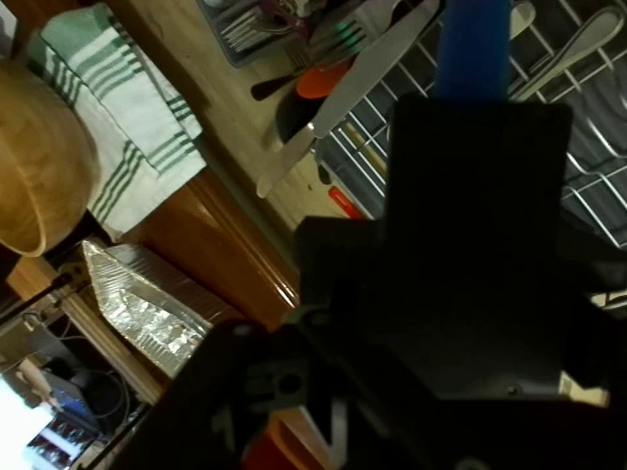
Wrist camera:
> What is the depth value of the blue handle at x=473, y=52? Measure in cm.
About 13.4 cm.
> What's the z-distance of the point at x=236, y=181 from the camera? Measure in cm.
Roughly 82.4 cm.
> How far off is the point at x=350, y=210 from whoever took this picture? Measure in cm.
69.4 cm or so.
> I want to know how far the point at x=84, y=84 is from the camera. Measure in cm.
About 62.4 cm.
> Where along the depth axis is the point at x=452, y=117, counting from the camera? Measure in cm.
The depth is 12.7 cm.
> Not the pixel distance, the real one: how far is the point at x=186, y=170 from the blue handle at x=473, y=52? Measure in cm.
Roughly 58.3 cm.
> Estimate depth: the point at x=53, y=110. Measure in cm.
About 62.9 cm.
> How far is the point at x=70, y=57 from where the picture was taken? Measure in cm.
It's about 61.5 cm away.
